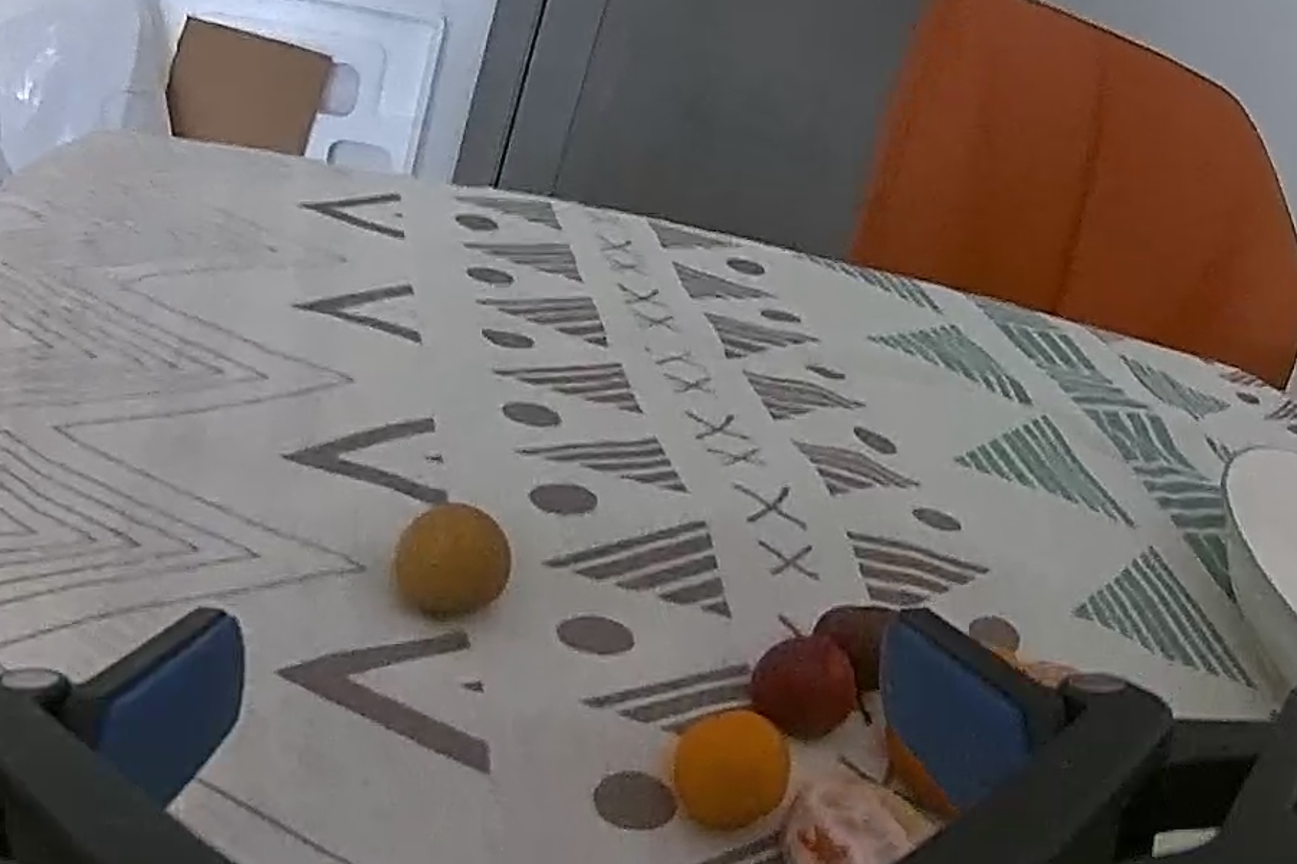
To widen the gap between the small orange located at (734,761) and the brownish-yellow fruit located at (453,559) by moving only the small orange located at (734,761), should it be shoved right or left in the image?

Right

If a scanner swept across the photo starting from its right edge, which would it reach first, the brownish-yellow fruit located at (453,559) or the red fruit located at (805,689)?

The red fruit

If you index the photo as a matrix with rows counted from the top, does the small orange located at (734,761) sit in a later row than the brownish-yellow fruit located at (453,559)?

Yes

